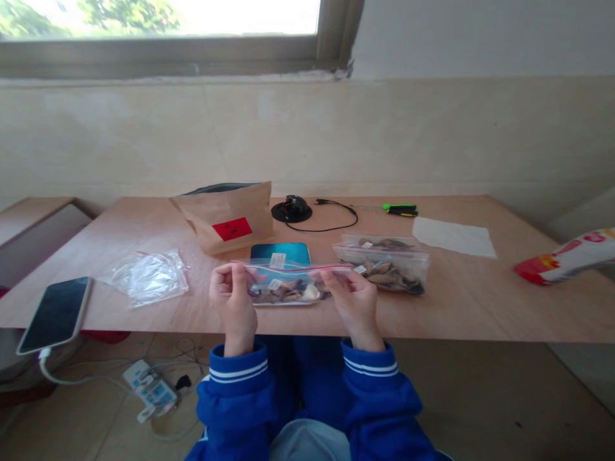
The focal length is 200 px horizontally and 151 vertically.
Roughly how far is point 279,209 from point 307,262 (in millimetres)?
263

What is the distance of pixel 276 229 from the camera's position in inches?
22.11

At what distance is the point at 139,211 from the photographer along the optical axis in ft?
1.894

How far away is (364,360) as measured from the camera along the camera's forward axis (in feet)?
0.832

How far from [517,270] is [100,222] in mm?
1042

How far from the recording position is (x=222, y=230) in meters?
0.383

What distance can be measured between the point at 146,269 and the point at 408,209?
2.333ft

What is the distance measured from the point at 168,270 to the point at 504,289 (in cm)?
68.8

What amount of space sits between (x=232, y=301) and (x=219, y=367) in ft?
0.322

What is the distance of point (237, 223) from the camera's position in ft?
1.272

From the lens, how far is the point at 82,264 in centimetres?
40.3

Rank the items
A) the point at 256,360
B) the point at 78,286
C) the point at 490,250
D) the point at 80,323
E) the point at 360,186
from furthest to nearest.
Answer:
the point at 360,186, the point at 490,250, the point at 78,286, the point at 80,323, the point at 256,360

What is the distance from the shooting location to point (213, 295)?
24.6 cm

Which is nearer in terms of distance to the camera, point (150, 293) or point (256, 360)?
point (256, 360)

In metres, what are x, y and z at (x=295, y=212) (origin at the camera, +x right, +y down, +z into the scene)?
(-0.039, -0.068, 0.600)

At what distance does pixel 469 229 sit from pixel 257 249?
0.557 meters

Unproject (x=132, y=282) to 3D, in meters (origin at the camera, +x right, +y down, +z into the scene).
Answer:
(-0.366, 0.144, 0.383)

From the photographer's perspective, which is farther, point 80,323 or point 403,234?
point 403,234

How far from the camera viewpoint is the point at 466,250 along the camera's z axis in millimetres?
536

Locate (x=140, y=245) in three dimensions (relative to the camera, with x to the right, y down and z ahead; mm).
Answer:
(-421, 50, 465)

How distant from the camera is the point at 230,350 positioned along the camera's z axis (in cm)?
23.1

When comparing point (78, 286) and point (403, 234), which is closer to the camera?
point (78, 286)

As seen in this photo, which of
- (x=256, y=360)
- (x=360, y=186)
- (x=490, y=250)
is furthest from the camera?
(x=360, y=186)
